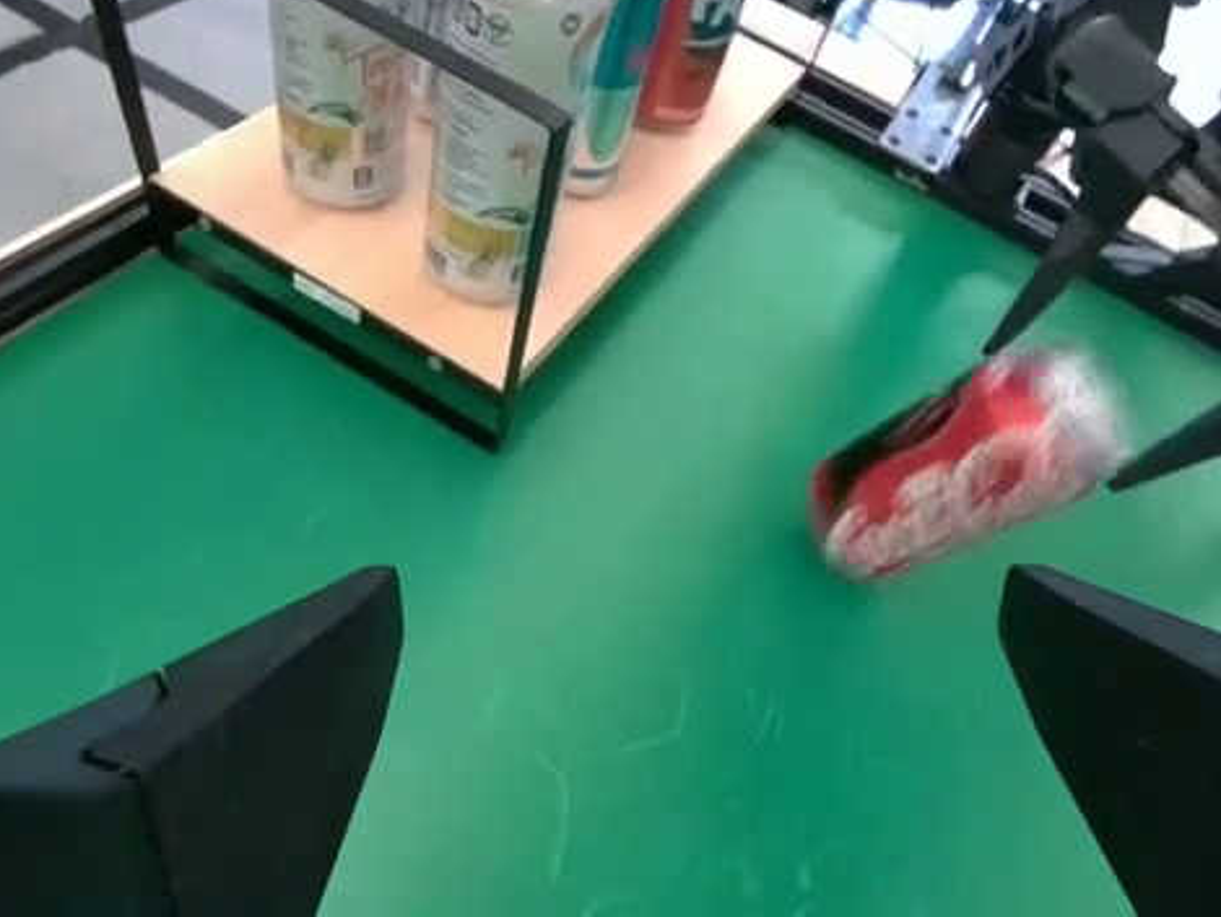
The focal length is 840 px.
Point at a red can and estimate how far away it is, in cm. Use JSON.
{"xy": [1001, 448], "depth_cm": 30.9}
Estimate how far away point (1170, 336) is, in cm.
61.8
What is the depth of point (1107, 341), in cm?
59.6
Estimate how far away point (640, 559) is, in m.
0.393
